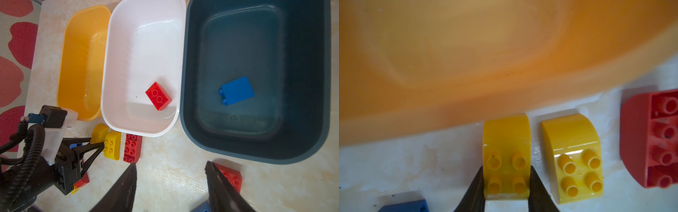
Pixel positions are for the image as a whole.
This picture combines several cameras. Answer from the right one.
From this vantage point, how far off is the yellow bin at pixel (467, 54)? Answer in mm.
About 82 mm
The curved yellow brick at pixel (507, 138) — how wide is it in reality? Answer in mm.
About 31 mm
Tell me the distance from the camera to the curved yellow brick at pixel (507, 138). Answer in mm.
About 77 mm
